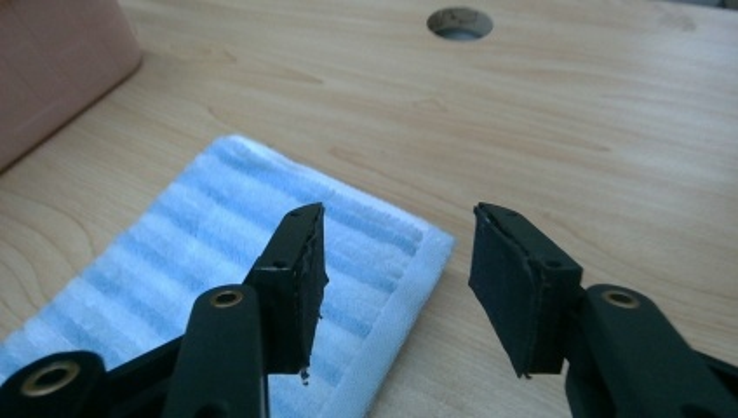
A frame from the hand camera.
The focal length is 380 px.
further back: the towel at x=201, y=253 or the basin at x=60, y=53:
the basin
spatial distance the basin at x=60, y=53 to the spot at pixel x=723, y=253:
355 millimetres
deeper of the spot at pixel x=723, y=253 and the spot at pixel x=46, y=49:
the spot at pixel x=46, y=49
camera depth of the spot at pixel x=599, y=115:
220 millimetres
